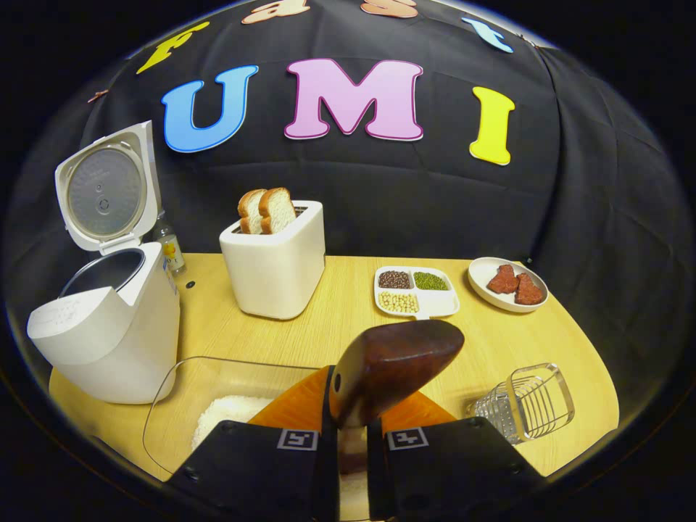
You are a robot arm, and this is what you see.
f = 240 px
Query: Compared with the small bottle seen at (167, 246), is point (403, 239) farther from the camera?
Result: yes
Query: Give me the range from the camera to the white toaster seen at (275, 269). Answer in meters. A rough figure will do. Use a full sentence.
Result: The white toaster seen at (275, 269) appears at a camera distance of 0.32 m.
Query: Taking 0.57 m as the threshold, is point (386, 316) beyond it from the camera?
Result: no
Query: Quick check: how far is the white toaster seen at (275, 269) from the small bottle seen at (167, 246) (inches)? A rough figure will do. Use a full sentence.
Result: Taking depth into account, the white toaster seen at (275, 269) and the small bottle seen at (167, 246) are 14 in apart.
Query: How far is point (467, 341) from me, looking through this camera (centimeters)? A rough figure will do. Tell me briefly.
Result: The z-distance from the camera to point (467, 341) is 31 cm.
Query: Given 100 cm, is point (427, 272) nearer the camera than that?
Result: yes
